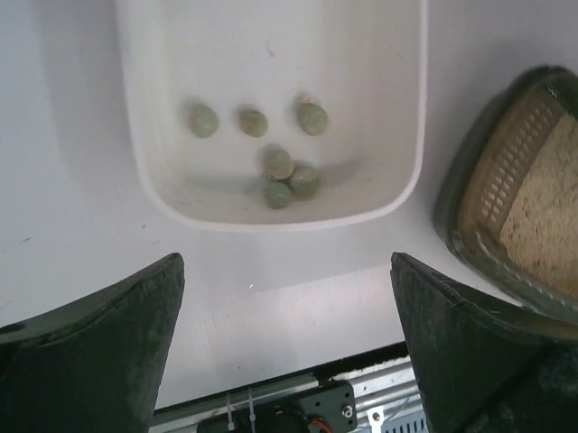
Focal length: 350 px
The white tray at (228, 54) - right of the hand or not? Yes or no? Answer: No
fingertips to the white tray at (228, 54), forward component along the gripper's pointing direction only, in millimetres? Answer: 292
